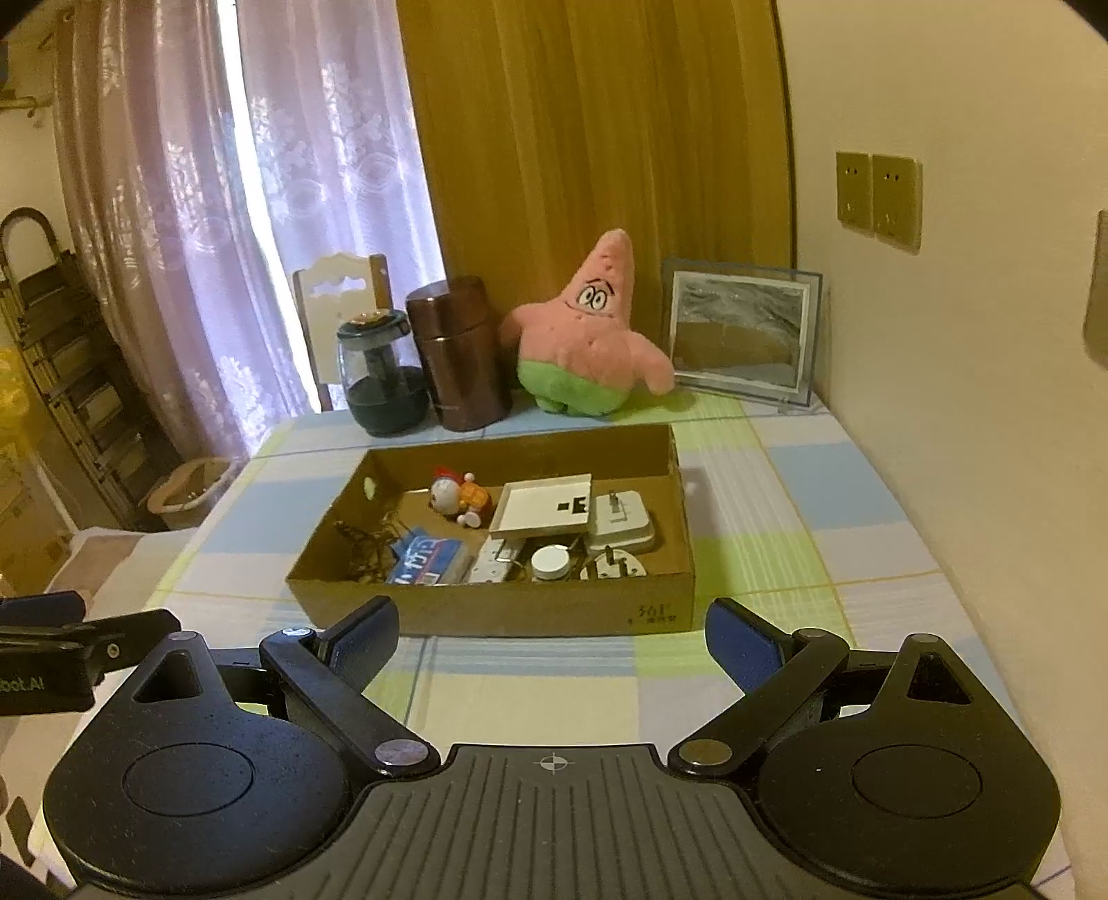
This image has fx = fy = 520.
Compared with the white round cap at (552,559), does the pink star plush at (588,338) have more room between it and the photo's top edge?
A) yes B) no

B

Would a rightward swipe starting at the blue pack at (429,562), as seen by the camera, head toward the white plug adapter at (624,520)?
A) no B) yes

B

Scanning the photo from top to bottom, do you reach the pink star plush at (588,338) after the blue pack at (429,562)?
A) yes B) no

B

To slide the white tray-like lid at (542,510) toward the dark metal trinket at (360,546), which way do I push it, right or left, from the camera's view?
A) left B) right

A

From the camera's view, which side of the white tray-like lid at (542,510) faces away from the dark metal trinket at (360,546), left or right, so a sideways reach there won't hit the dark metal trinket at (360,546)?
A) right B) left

A

